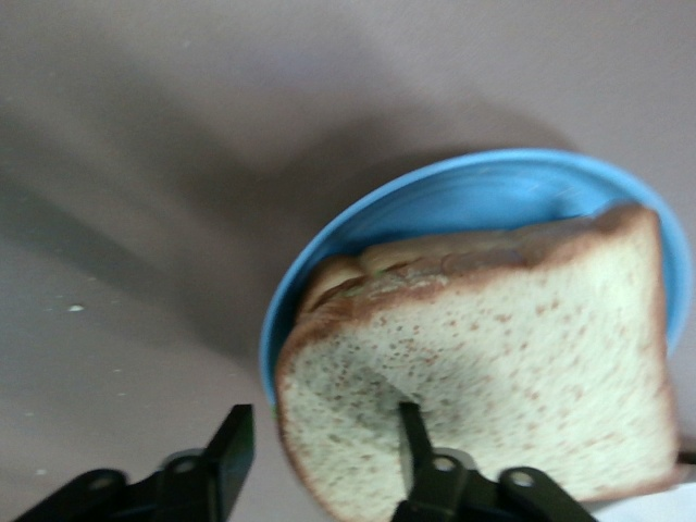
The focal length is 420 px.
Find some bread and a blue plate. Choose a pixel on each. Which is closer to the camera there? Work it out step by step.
Bread: pixel (523, 336), depth ≈ 14.3 cm
Blue plate: pixel (516, 187), depth ≈ 17.6 cm
Depths: 14.3 < 17.6
Closer: bread
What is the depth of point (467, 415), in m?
0.16
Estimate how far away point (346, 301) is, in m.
0.15
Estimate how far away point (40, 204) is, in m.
0.17
